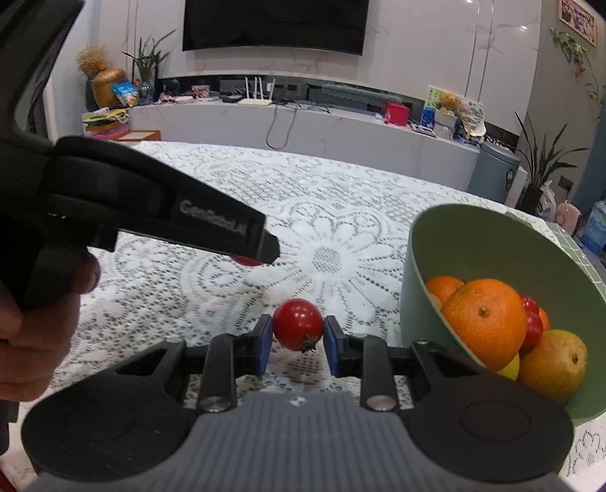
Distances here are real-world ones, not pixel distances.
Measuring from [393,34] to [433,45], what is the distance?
263 mm

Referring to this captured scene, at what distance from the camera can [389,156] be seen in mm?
1532

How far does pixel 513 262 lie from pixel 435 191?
0.261 m

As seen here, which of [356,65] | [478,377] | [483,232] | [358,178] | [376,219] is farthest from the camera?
[356,65]

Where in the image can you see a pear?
[553,365]

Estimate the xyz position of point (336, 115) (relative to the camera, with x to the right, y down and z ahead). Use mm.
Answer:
(215, -792, 1470)

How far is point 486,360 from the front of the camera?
9.5 cm

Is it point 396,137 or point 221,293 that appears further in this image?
point 396,137

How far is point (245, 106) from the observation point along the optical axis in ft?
4.994

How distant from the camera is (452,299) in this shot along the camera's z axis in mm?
119

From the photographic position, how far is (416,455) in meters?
0.039

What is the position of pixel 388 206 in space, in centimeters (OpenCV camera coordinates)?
(12.3, -6.7, 37.2)

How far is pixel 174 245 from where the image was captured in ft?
0.856

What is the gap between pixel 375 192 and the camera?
40.2 cm

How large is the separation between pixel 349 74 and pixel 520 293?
175.6 centimetres

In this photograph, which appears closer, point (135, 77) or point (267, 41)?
point (267, 41)

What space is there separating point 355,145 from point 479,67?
1044mm

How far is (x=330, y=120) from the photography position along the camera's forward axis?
148.2cm

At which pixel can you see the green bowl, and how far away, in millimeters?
[455, 242], 218 millimeters
